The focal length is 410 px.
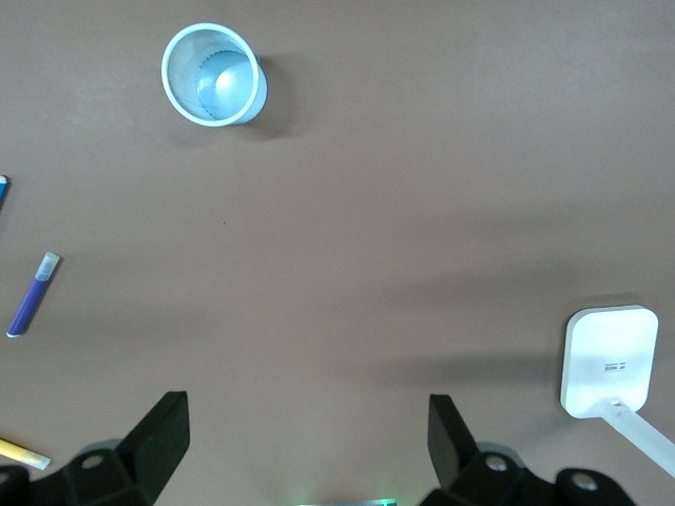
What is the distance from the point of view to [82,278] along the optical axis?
0.53 meters

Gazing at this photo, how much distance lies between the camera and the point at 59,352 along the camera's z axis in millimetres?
558

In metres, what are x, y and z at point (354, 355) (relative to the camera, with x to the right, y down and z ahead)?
(0.021, 0.142, 0.573)

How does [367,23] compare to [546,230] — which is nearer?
[367,23]

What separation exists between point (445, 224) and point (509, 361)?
22.8 centimetres

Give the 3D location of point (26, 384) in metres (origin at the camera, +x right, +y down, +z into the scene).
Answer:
(-0.442, 0.183, 0.570)

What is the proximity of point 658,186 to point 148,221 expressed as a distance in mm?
654

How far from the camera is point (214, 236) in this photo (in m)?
0.52

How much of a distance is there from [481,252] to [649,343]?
0.912 ft

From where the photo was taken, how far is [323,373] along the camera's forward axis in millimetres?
579

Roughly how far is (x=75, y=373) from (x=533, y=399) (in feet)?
2.17

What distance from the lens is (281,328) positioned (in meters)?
0.56

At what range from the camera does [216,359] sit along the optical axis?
0.57 metres

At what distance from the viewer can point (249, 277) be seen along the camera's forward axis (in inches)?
21.14

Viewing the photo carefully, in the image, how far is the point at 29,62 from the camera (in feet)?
1.51

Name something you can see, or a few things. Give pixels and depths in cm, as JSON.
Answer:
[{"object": "blue cup", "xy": [214, 76], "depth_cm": 46.5}]

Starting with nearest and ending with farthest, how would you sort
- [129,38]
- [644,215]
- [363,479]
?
[129,38]
[644,215]
[363,479]
